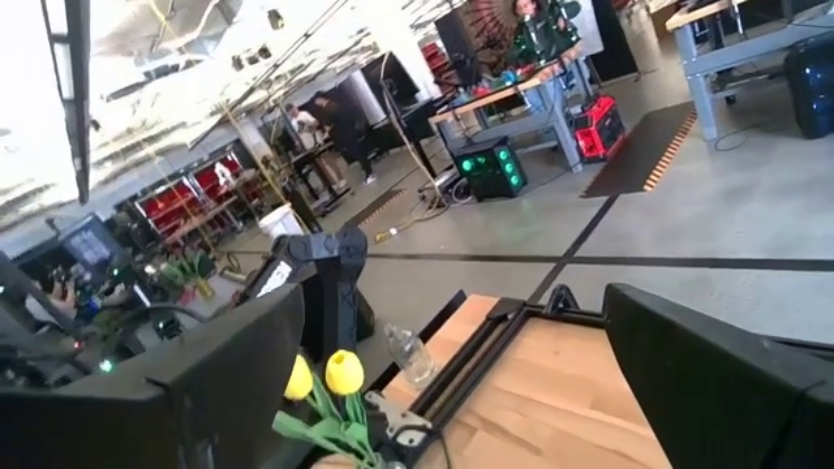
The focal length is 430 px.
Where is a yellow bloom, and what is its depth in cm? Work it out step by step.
Pixel: (343, 371)
Edges: (344, 351), (344, 395)
Apparent size = 395 - 351 = 44 px
Real size ~ 5.7 cm
Distance = focal length * real size / apparent size = 430 * 5.7 / 44 = 55.7 cm
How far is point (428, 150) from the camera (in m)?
5.179
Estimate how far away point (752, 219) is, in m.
1.988
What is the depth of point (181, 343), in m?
0.073
